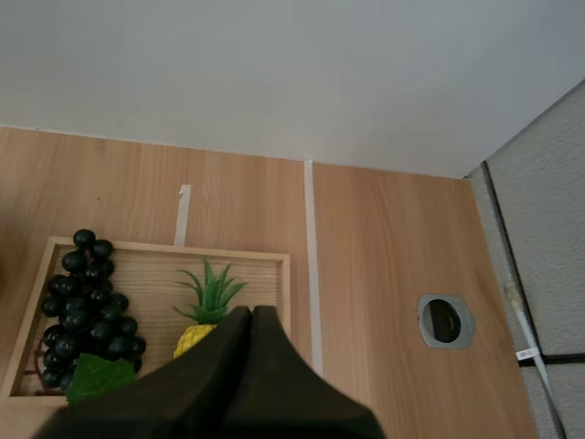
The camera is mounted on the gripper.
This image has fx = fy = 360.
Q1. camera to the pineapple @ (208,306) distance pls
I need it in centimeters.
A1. 34.6 cm

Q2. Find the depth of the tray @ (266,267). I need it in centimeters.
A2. 42.7 cm

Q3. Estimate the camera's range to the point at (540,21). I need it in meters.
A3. 0.319 m

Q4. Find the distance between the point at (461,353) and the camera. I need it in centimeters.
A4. 44.6 cm

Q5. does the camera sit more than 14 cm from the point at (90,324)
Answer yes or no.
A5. Yes

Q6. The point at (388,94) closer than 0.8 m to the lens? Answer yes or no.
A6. Yes

